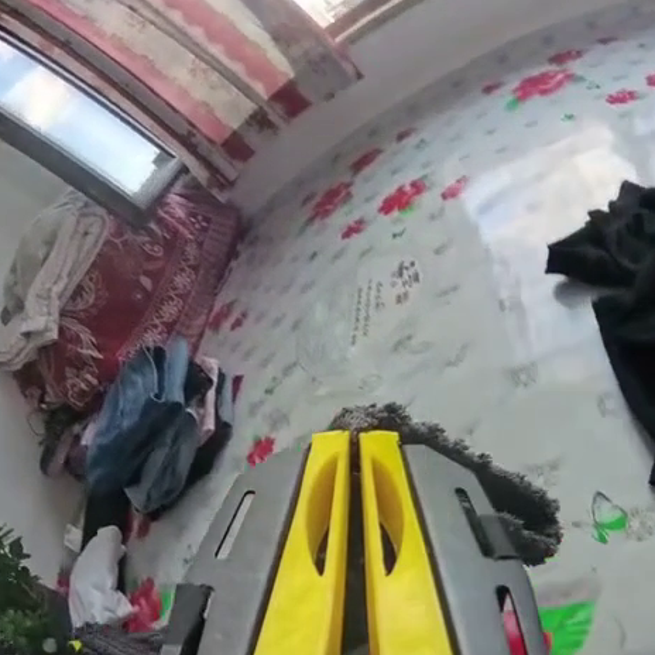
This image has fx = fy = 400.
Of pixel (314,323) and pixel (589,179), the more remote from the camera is pixel (314,323).
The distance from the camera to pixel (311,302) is 116.4 centimetres.
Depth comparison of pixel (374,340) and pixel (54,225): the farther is pixel (54,225).
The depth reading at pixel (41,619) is 81.4 centimetres.
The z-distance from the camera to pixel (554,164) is 83.1 centimetres.
